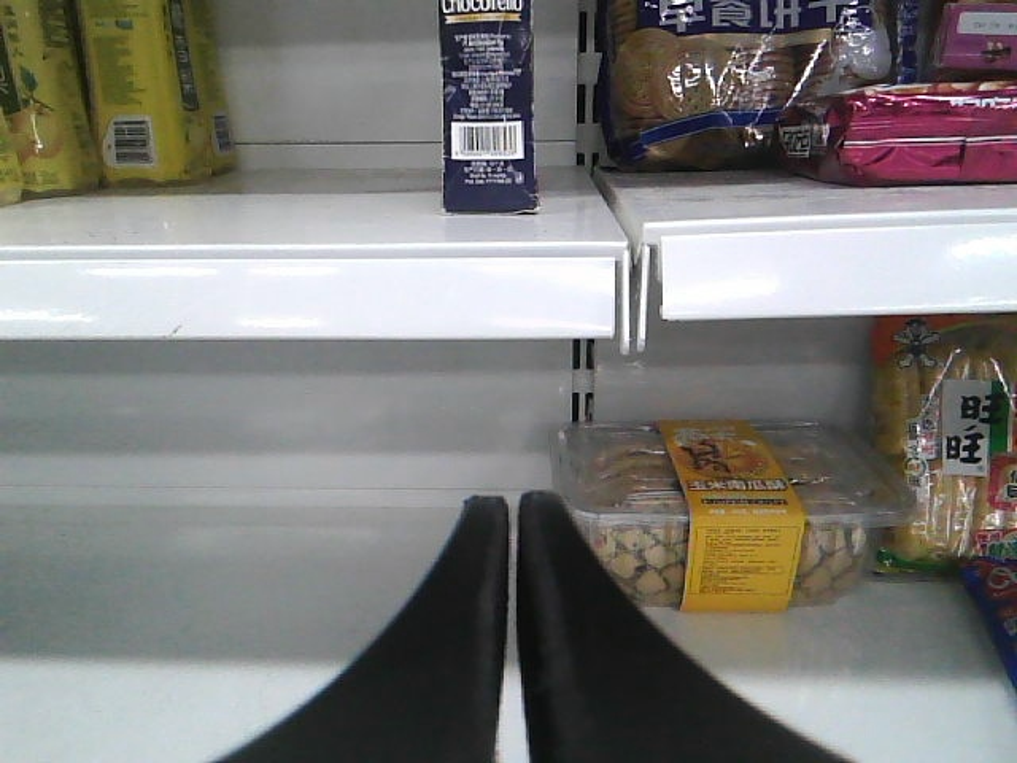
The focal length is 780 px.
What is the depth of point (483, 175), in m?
0.34
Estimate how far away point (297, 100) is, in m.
0.60
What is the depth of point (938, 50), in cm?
40.7
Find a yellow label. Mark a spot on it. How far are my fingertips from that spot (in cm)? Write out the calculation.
Where the fingertips would meet: pixel (511, 552), depth ≈ 12.0 cm
Yellow label: pixel (731, 509), depth ≈ 50.8 cm
Forward = object depth - fingertip depth = 50.8 - 12.0 = 38.8 cm
Right of the fingertips ≈ 14.2 cm
Down from the fingertips ≈ 6.9 cm
Total distance = √(forward² + right² + down²) = √(38.8² + 14.2² + 6.9²) = 41.9 cm
